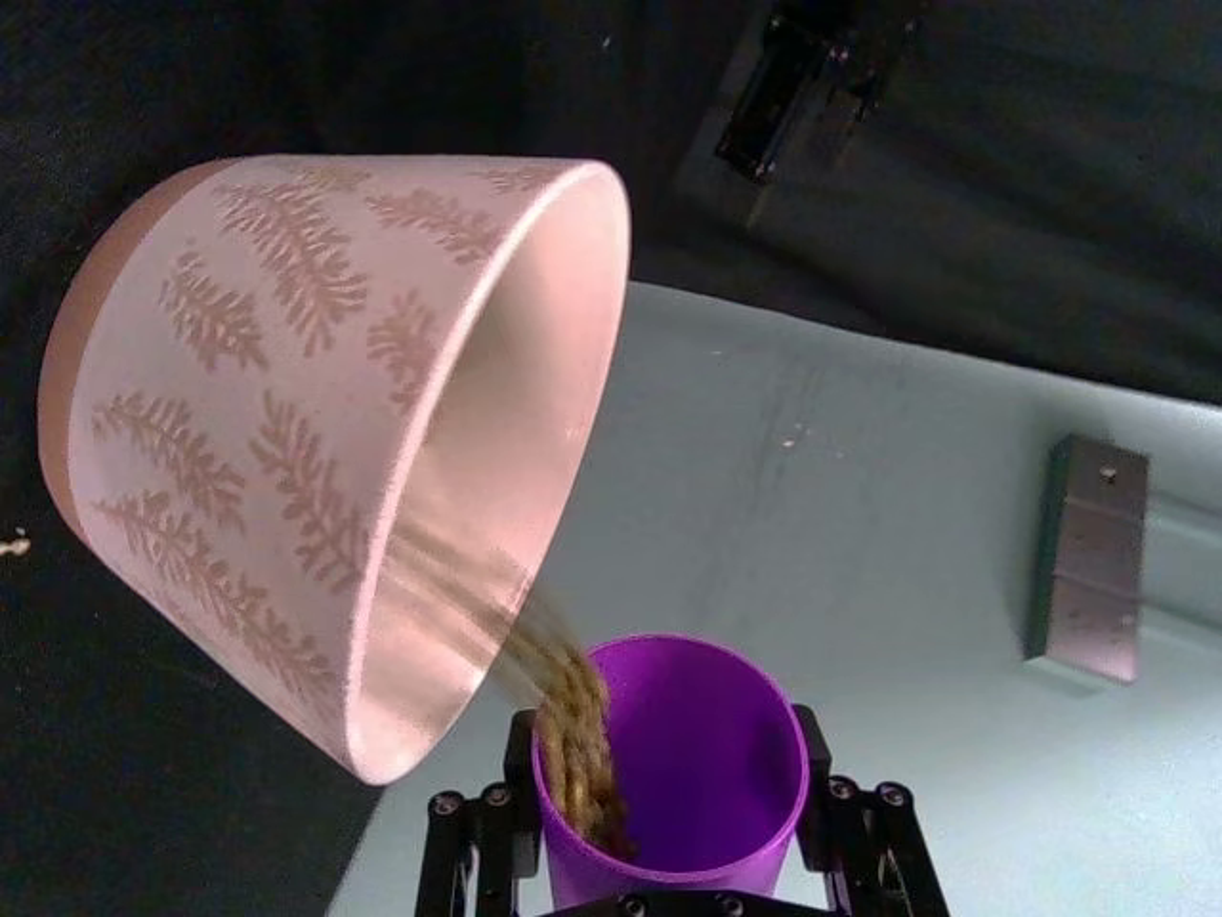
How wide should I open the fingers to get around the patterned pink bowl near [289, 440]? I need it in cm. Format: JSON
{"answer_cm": 13}

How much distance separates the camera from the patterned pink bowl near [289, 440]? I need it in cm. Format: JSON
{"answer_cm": 11}

